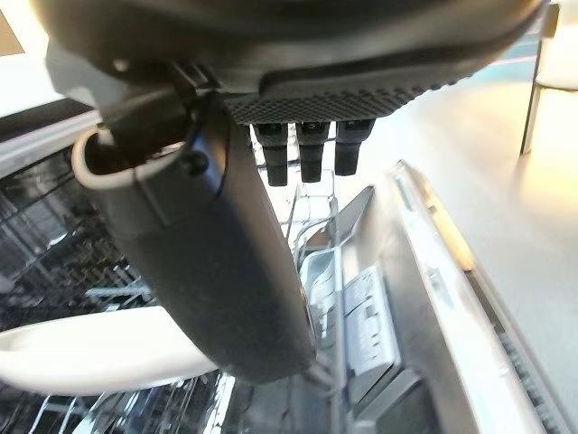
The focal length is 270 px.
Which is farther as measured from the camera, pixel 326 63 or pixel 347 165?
pixel 347 165

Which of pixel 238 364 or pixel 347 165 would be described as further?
pixel 347 165

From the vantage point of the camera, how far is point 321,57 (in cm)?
5.0

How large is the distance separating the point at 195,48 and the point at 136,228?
1.32 inches

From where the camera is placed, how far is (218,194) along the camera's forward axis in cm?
5.3

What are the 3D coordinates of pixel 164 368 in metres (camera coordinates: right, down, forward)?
(-0.084, 0.096, 0.187)

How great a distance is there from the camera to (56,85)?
0.051 metres

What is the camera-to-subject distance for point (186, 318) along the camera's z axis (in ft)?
0.218

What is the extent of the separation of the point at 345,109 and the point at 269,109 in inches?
0.82

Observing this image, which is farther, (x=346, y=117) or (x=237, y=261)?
(x=346, y=117)

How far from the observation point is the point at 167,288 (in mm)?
61

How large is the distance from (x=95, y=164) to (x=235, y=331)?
1.91 inches

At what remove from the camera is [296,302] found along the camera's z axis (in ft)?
0.253

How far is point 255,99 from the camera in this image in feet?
0.207

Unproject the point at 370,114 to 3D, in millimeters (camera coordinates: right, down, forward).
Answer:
(24, -32, 79)

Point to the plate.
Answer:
(90, 361)

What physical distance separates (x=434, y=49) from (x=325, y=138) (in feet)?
0.297

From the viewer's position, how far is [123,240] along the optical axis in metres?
0.056
